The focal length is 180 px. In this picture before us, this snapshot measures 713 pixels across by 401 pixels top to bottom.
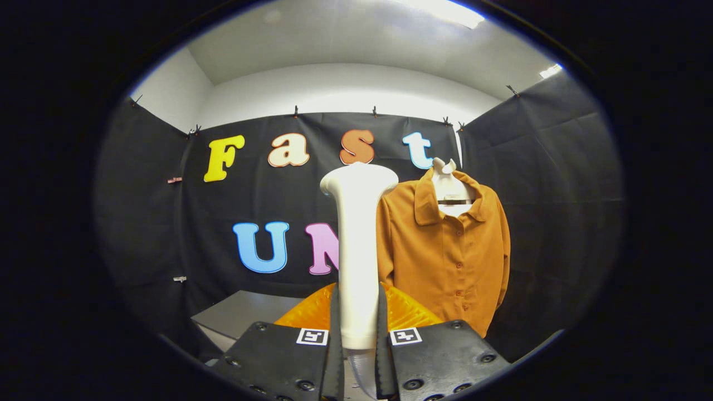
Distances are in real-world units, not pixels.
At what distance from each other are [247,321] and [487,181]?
4.432 ft

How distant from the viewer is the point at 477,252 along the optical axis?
410mm

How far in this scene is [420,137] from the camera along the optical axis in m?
1.071

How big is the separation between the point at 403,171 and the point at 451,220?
67.3 centimetres

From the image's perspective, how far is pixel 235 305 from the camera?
15.41 inches

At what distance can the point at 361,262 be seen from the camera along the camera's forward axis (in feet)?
0.397

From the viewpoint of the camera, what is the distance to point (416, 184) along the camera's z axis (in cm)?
44.3

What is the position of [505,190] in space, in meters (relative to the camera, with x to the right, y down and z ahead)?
(0.794, -0.108, 0.759)

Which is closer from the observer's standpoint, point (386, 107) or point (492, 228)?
point (492, 228)

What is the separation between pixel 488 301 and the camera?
15.40 inches

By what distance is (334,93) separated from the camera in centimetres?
100.9

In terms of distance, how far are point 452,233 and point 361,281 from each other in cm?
38.0

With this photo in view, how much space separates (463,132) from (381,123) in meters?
0.665

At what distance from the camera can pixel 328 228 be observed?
2.962ft

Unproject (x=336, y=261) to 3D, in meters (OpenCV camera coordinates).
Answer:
(-0.119, 0.314, 0.892)

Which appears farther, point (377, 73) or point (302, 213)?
point (377, 73)

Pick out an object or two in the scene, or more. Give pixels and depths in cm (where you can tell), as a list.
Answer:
- white garment steamer [356, 250]: 12.5 cm
- white hanger [452, 192]
- orange button-up shirt [445, 250]: 40.9 cm
